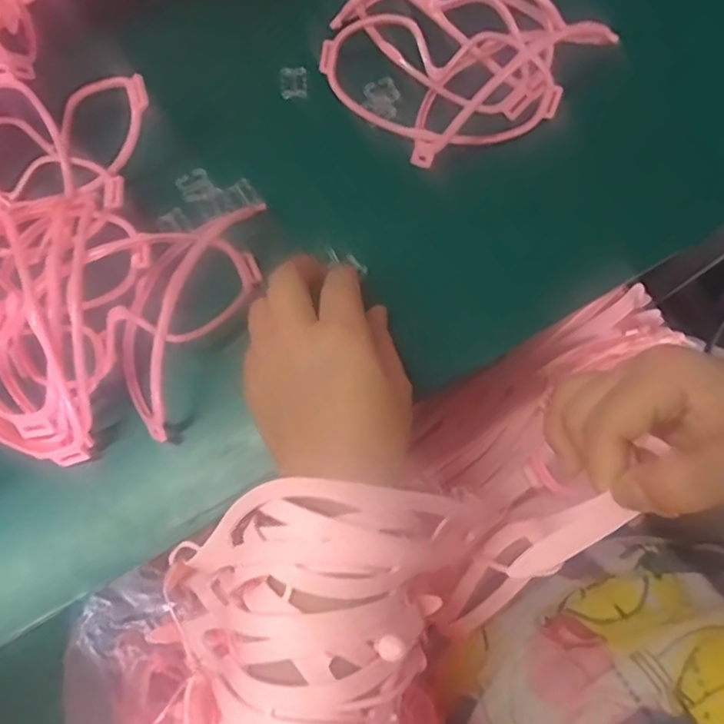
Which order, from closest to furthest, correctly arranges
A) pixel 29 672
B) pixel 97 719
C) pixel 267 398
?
1. pixel 267 398
2. pixel 97 719
3. pixel 29 672

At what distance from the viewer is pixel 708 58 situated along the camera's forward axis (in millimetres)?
595

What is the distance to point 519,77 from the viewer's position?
0.357 m

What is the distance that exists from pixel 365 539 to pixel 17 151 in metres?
0.341

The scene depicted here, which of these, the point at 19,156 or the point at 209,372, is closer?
the point at 209,372

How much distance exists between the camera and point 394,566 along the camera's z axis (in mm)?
262

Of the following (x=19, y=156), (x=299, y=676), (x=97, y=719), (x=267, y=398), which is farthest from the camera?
(x=97, y=719)

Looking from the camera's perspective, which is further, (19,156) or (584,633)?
(19,156)

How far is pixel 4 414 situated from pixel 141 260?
0.103 meters

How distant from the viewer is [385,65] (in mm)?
377

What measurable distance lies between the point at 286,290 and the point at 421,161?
0.127m

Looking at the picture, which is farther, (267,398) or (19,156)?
(19,156)

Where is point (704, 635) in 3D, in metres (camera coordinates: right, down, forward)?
(0.157, 0.125, 0.277)

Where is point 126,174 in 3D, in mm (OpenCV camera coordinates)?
(-143, -114, 366)

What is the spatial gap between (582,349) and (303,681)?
0.325 meters

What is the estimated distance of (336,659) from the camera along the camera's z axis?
253 mm

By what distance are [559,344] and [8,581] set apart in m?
0.391

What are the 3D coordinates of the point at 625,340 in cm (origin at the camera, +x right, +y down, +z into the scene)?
(20.7, -1.7, 47.5)

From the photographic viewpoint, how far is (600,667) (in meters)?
0.313

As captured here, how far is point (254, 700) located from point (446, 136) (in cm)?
30.5

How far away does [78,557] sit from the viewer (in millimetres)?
316

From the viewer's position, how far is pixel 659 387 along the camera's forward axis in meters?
0.242

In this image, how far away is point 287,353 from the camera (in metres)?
0.281
